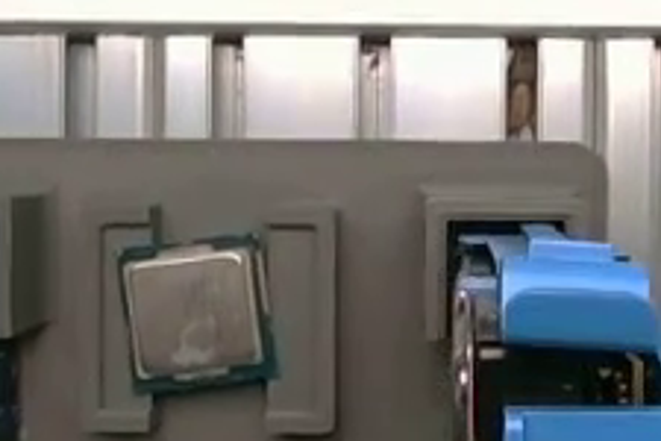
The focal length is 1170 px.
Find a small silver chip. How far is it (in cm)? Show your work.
Position in the image: (195, 298)
Endpoints: (127, 322), (264, 306)
Size in pixels = √((264 - 127)² + (322 - 306)²) = 138 px
Physical size ≈ 3.5 cm
Depth = focal length · physical size / size in pixels = 1170 · 3.5 / 138 = 29.7 cm
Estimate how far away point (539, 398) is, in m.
0.125
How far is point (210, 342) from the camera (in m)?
0.296
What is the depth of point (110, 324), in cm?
30.0
